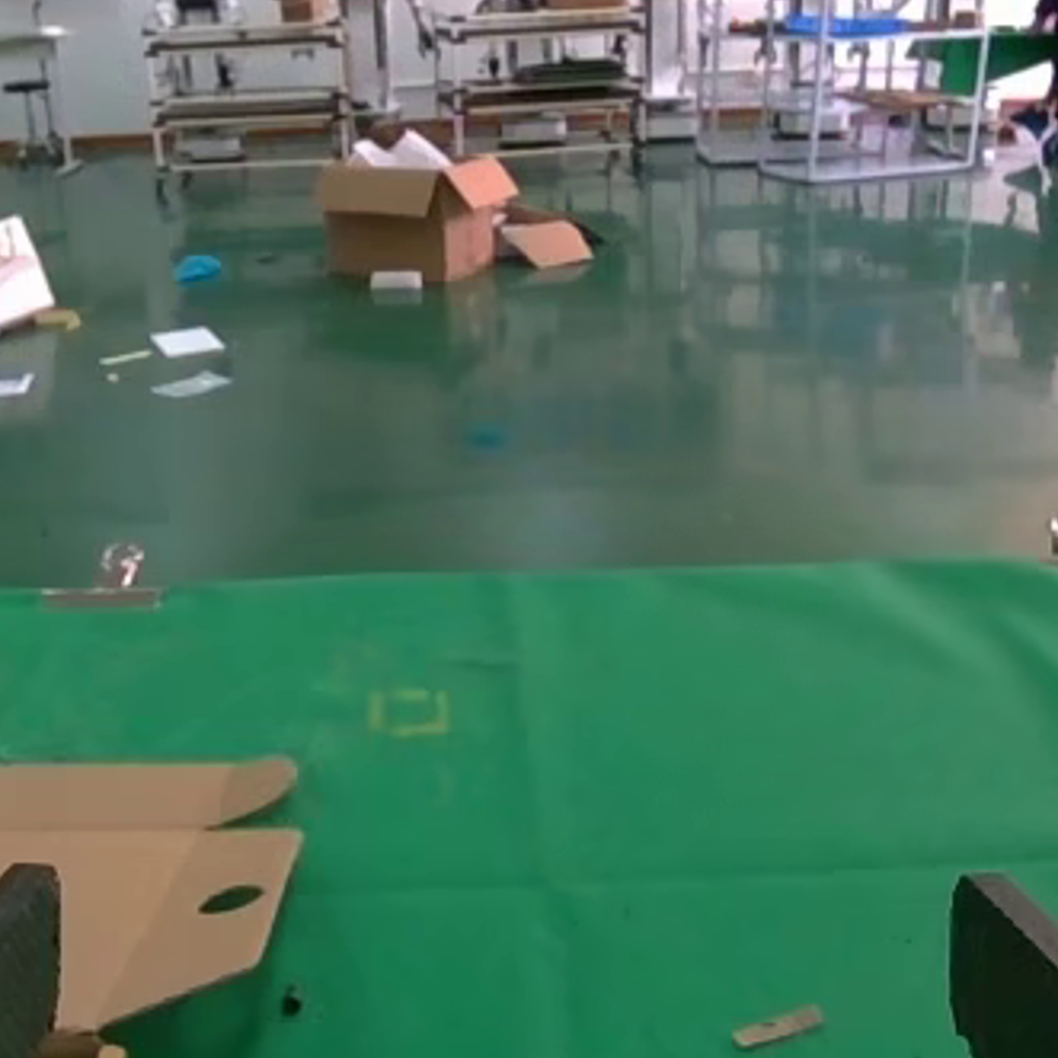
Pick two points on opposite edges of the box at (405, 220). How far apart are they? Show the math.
Actual size ≈ 59.8 cm
Edge pixels: (328, 224), (494, 217)
Apparent size = sqrt((494 - 328)^2 + (224 - 217)^2) = 166 px
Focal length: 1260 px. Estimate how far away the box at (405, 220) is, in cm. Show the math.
Depth = focal length * actual size / apparent size = 1260 * 59.8 / 166 = 453.9 cm
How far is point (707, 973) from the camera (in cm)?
45.6
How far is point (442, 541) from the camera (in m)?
2.804
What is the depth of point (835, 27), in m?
6.564
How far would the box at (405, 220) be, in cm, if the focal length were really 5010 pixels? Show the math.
Depth = focal length * actual size / apparent size = 5010 * 59.8 / 166 = 1804.8 cm
